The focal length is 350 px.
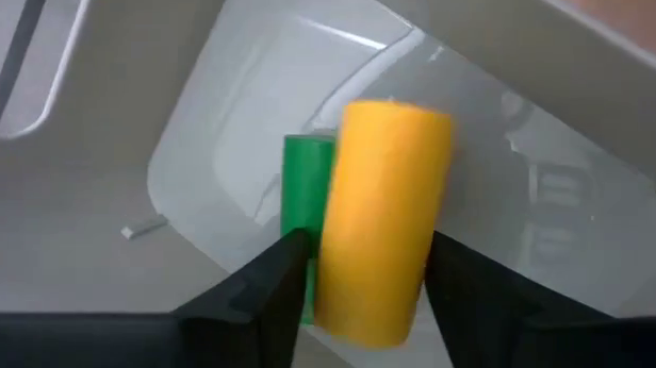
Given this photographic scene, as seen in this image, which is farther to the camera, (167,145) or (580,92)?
(167,145)

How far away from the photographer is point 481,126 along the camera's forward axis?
11.2cm

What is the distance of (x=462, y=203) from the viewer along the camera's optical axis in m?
0.118

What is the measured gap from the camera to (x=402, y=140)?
0.084 m

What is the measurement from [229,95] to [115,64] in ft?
0.124

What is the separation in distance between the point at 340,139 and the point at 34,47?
0.154 m

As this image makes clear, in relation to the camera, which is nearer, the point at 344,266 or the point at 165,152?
the point at 344,266

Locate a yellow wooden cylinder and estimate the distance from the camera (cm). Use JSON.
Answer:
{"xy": [383, 217], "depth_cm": 8.5}

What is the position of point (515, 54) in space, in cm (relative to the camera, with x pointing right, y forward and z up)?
(4.5, 8.1, 3.1)

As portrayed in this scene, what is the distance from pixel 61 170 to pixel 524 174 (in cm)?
15.4

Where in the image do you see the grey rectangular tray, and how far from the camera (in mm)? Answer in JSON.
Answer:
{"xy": [246, 133], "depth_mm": 134}

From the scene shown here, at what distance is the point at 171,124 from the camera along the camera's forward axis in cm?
14.2

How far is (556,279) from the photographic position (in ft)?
0.373

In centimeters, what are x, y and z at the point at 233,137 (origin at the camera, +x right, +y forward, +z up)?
(-3.7, 13.6, 1.8)

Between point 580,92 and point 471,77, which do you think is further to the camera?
point 471,77

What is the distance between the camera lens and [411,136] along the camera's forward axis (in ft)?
0.276

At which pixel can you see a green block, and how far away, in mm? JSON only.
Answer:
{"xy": [305, 197], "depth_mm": 108}

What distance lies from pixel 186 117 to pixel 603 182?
0.149 metres

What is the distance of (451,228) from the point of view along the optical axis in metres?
0.120

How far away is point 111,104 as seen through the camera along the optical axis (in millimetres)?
117
